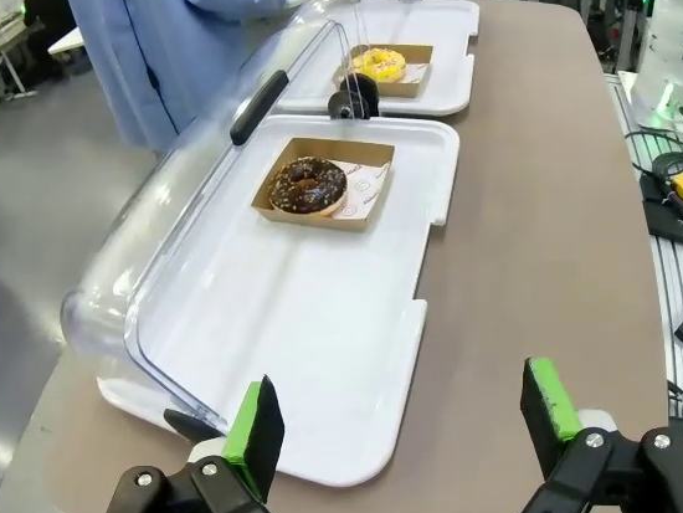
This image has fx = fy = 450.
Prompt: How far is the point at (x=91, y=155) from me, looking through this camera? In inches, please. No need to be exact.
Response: Approximately 89 inches.

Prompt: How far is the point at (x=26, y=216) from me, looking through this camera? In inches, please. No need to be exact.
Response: Approximately 80 inches.

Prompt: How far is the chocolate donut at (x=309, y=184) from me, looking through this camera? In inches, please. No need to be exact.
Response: Approximately 20 inches.

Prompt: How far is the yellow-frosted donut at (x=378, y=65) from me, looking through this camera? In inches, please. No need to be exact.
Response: Approximately 26 inches.

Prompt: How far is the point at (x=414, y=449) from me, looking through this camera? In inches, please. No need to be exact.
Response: Approximately 14 inches.

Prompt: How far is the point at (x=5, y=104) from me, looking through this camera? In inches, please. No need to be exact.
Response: Approximately 128 inches.

